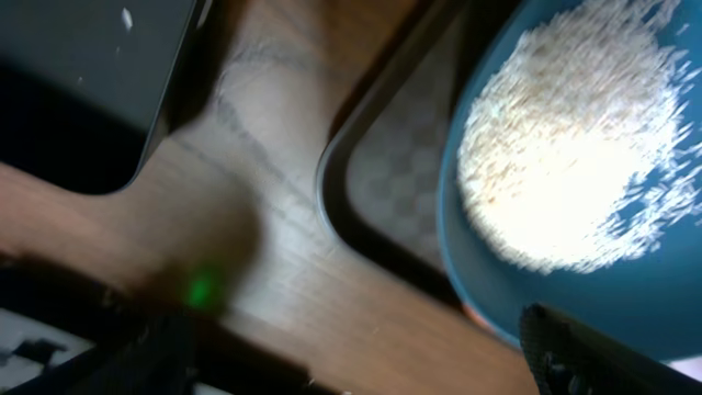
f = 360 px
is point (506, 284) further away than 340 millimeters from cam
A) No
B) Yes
A)
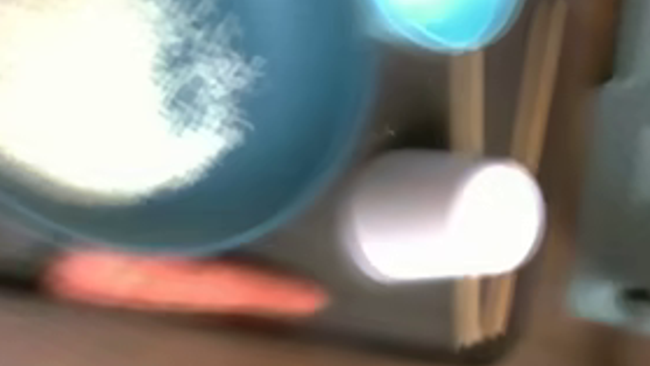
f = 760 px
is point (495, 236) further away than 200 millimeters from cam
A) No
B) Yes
B)
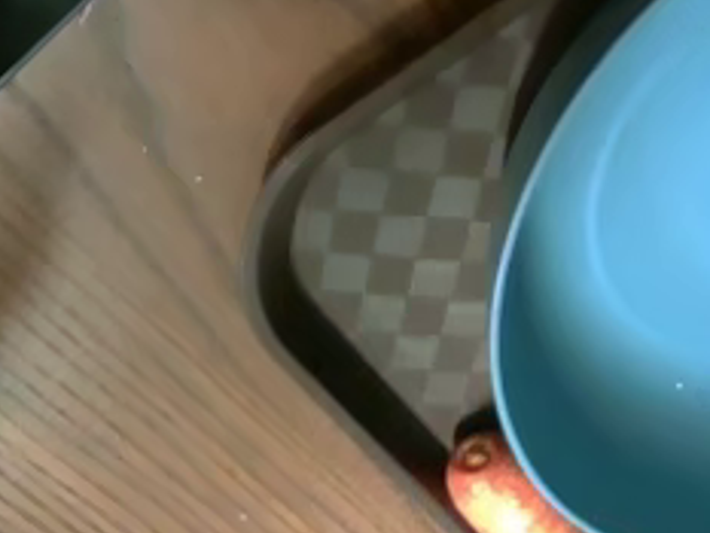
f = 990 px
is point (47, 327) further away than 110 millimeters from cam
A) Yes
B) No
A)
